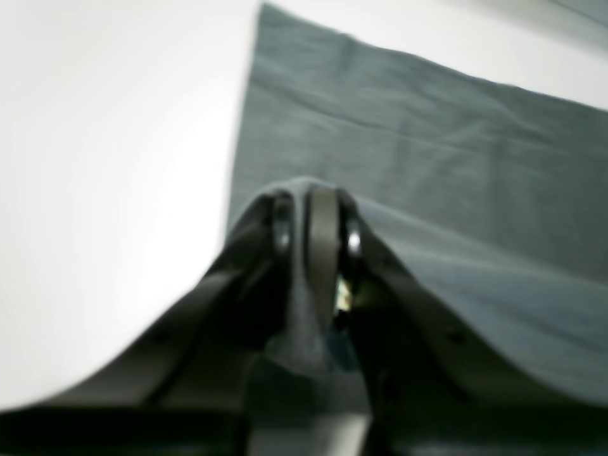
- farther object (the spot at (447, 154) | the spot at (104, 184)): The spot at (447, 154).
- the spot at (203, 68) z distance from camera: 24.3 cm.
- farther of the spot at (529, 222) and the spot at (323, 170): The spot at (529, 222).
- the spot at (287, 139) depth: 23.9 cm.
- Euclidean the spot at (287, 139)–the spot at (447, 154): 13.1 cm.
